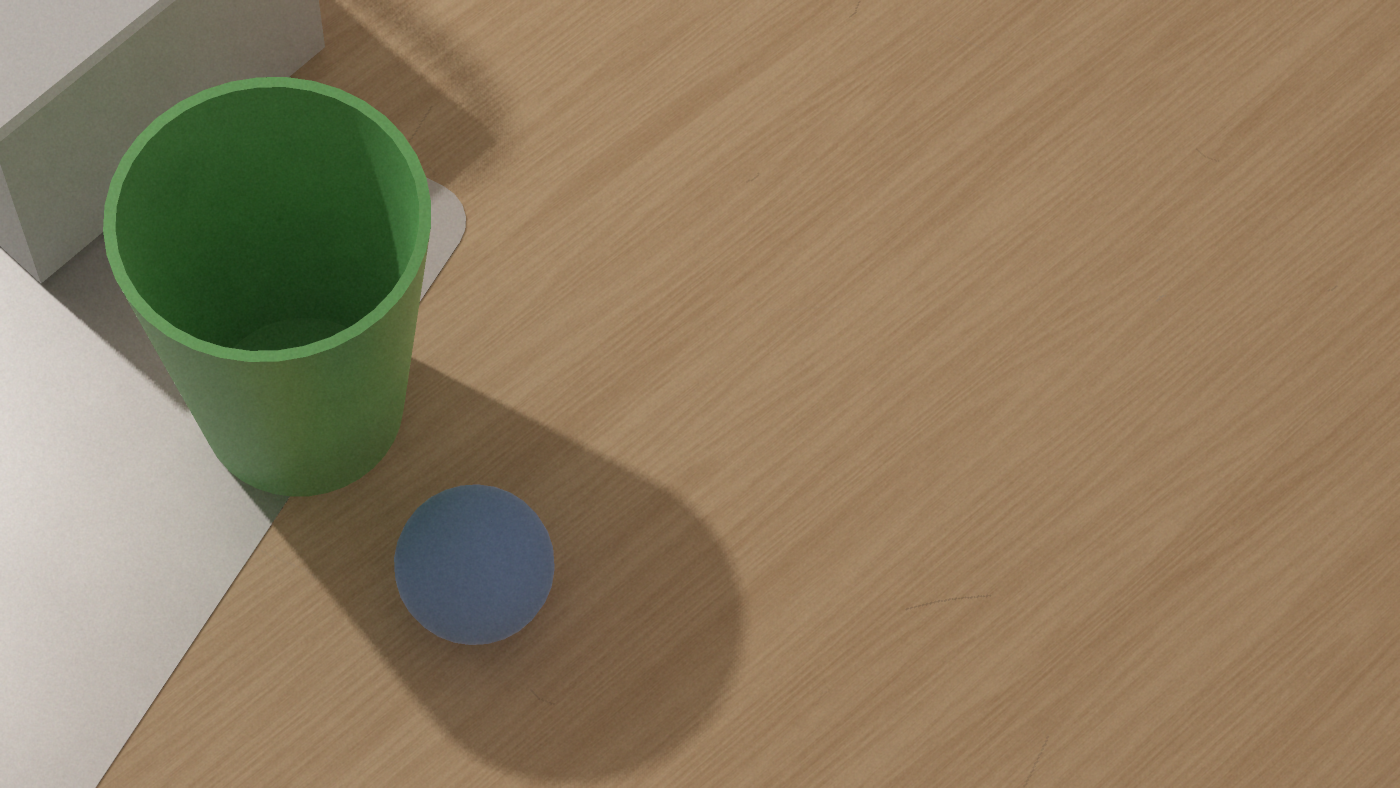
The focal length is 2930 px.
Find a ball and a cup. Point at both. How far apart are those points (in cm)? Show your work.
Ball: at (474, 564), depth ≈ 76.4 cm
Cup: at (274, 268), depth ≈ 81.2 cm
Offset in the image plane ≈ 9.9 cm
Depth offset = 81.2 - 76.4 = 4.8 cm
Distance = √(offset in the image plane² + depth offset²) = √(9.9² + 4.8²) = 11.0 cm
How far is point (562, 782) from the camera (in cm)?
78.2
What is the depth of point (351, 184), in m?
0.773
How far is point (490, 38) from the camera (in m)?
0.883
